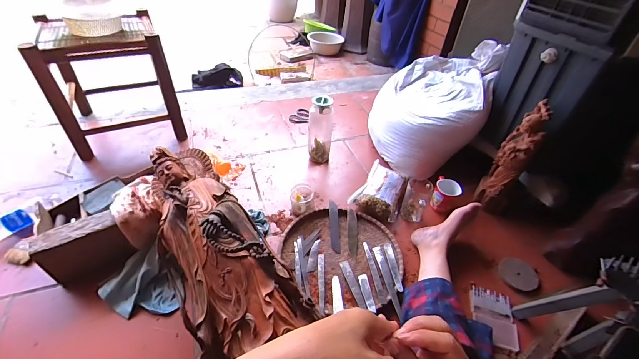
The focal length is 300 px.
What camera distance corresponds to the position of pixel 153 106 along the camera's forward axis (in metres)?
1.408

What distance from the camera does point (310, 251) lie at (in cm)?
85.3

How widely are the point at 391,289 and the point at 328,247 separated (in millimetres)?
206

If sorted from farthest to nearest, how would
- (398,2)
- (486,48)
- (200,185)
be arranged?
(398,2), (486,48), (200,185)

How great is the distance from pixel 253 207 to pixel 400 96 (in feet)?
2.309

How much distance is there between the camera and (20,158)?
1099mm

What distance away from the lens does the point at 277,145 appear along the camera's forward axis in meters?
1.230

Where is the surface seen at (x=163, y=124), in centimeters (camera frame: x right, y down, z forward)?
(-65.1, -22.8, 125.2)

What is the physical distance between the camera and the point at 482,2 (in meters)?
1.269

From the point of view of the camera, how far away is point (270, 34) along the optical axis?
2.514 m

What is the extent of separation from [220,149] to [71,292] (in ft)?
2.103

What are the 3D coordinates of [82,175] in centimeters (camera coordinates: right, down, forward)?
(-83.3, -1.3, 105.5)

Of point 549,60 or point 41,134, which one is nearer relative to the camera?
point 549,60

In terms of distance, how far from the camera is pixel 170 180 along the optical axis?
70.9 cm

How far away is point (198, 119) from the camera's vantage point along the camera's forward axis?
1.354 m

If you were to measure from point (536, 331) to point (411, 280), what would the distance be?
0.985 ft

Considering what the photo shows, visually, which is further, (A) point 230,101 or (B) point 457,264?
(A) point 230,101

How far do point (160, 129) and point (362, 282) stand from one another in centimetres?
101.1

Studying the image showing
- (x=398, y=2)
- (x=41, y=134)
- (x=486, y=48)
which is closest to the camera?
(x=486, y=48)

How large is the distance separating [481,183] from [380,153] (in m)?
0.368

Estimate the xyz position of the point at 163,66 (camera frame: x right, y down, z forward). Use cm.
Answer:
(-55.1, -40.0, 106.2)

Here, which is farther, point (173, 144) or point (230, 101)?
point (230, 101)

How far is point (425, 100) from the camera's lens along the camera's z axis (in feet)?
3.657
